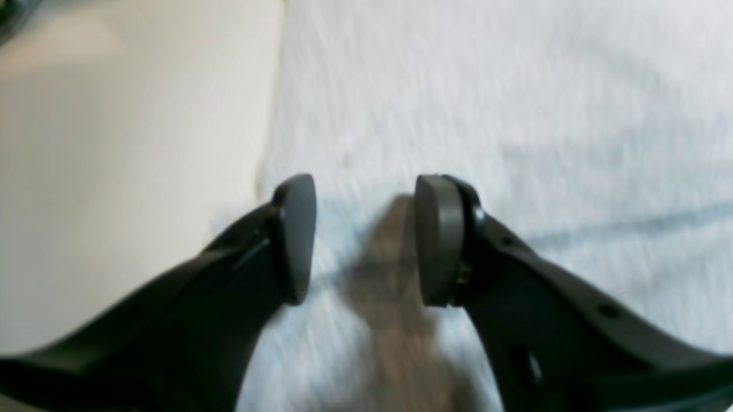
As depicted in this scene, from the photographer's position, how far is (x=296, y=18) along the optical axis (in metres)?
0.22

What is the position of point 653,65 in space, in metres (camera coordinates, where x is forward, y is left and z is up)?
(0.140, -0.129, 0.066)

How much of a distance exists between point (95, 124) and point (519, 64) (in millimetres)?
294

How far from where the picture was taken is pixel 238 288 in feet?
0.25

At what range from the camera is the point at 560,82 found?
14.9cm

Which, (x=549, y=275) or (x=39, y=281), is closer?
(x=549, y=275)

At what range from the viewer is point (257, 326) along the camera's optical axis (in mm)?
86

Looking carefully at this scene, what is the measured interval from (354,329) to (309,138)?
0.10 metres

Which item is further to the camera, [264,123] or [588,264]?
[264,123]

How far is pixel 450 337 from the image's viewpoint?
11.5 cm

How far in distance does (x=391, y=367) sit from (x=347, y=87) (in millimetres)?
148

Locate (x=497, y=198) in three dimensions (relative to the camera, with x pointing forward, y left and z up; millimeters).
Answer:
(132, -53, 4)

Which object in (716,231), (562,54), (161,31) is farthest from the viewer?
(161,31)

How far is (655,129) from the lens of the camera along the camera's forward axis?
0.13 meters

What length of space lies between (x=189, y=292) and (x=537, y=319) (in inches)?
2.84

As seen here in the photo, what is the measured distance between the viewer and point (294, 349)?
12.3 centimetres

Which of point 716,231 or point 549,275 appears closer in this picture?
point 549,275

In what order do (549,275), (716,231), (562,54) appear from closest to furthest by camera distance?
(549,275)
(716,231)
(562,54)

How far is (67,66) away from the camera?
27.7 cm

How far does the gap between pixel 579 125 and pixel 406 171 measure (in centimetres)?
7.9

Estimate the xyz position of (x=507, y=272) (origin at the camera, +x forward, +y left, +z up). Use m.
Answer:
(0.075, -0.032, -0.015)

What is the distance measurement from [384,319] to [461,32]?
0.534 feet

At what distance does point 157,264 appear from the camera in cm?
16.5
